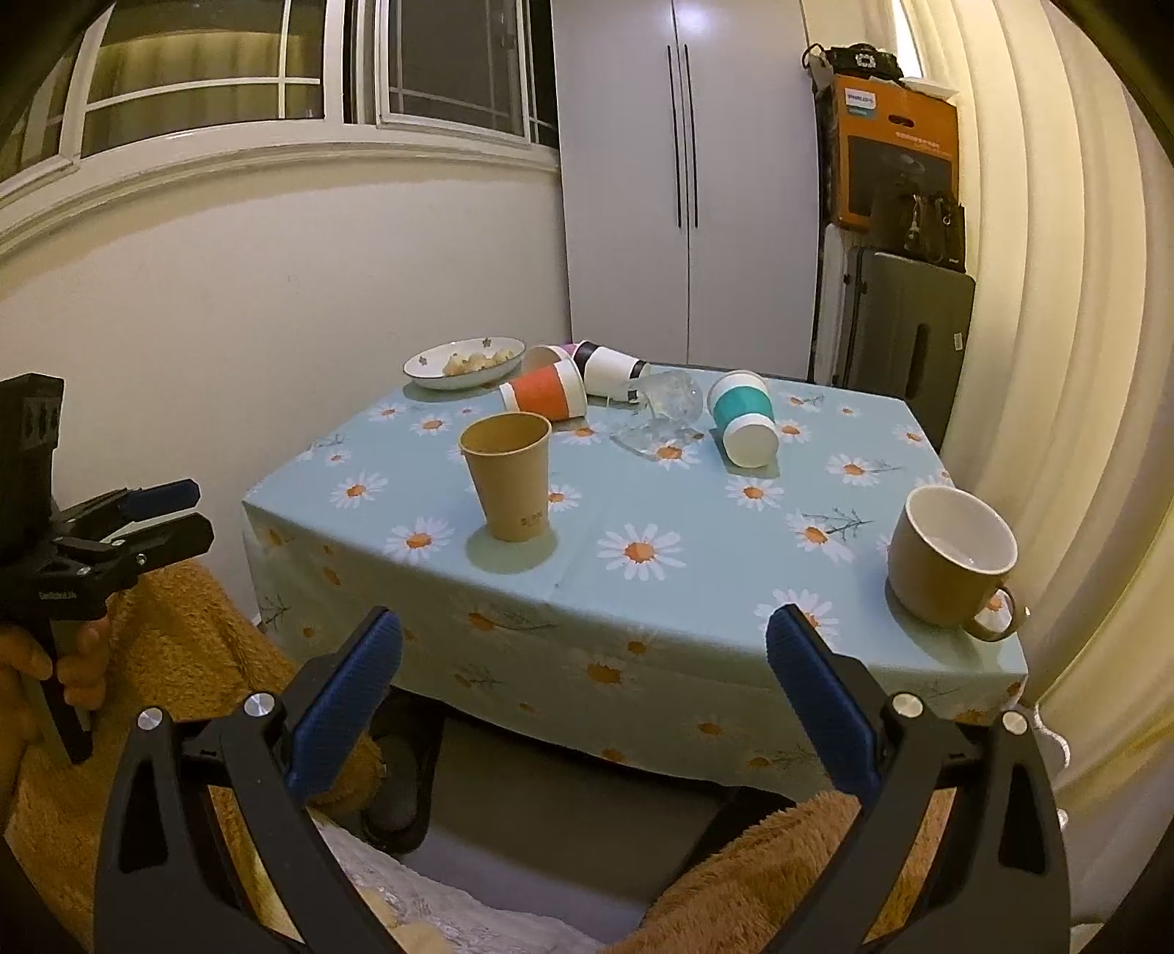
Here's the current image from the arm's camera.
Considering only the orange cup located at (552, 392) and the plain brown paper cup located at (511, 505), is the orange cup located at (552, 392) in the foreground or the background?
the background
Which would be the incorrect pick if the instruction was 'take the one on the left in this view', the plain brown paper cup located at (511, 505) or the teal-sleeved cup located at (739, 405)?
the teal-sleeved cup
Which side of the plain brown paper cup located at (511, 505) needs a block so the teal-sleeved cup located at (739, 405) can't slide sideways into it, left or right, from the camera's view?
right
